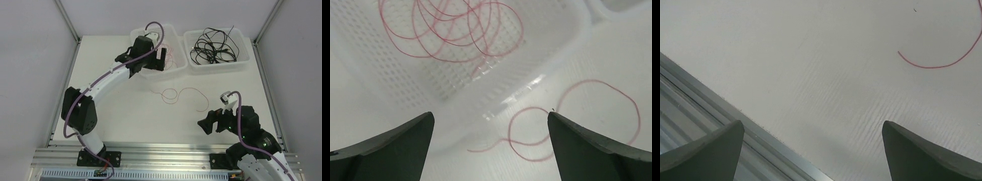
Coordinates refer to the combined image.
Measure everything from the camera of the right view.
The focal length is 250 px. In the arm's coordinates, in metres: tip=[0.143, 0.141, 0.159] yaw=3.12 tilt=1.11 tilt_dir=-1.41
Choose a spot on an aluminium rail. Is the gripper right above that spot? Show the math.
Aluminium rail: pixel (768, 153)
Going straight down, the gripper lands at: (855, 137)
Gap right in the image ≈ -0.117 m
Gap up in the image ≈ -0.020 m
Image right, in the arm's axes = (cos(yaw), sin(yaw)) = (cos(3.12), sin(3.12)) = (-1.000, 0.022)
Image up, in the arm's axes = (-sin(yaw), cos(yaw)) = (-0.022, -1.000)
Move = gap right × image right + gap up × image up = -0.117 × (-1.000, 0.022) + (-0.020) × (-0.022, -1.000) = (0.117, 0.017) m
Target = tip + move = (0.143, 0.141) + (0.117, 0.017) = (0.260, 0.158) m
Distance to move = √(0.117² + 0.017²) = 0.118 m
Lined up (within 0.02 m)? 0.118 ≥ 0.02, so no
